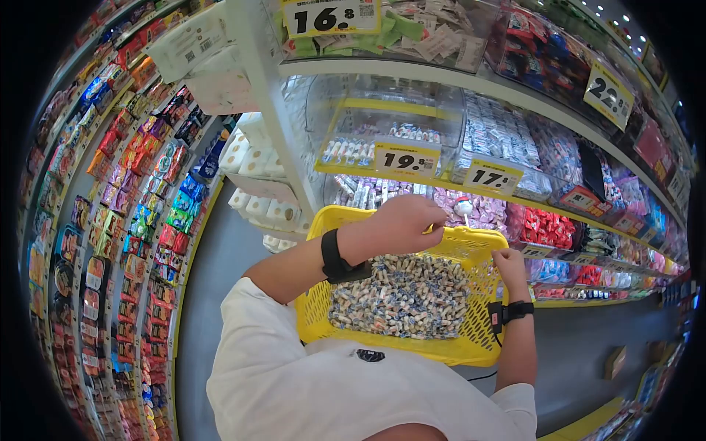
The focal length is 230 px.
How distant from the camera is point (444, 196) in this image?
54.4cm

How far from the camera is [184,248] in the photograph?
1416 millimetres

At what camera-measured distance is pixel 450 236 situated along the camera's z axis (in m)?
0.489

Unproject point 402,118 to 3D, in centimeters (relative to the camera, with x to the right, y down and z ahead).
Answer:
(17.1, -46.2, 85.5)

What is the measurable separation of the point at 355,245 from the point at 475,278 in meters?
0.456

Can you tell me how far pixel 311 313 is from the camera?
1.587 ft

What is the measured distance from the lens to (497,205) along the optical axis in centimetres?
53.3

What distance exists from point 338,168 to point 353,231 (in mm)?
162

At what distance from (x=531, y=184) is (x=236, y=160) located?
0.666 meters

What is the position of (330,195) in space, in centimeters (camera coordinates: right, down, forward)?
(-8.2, -8.9, 58.7)

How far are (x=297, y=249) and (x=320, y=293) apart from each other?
27.7cm

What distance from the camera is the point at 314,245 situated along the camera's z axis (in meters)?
0.307

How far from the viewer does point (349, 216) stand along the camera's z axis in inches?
20.96

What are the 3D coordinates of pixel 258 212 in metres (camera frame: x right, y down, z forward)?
(-0.314, -0.049, 0.635)

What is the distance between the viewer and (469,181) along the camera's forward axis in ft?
1.116

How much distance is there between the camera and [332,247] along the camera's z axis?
0.981 feet

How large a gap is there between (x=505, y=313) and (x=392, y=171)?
0.372 m
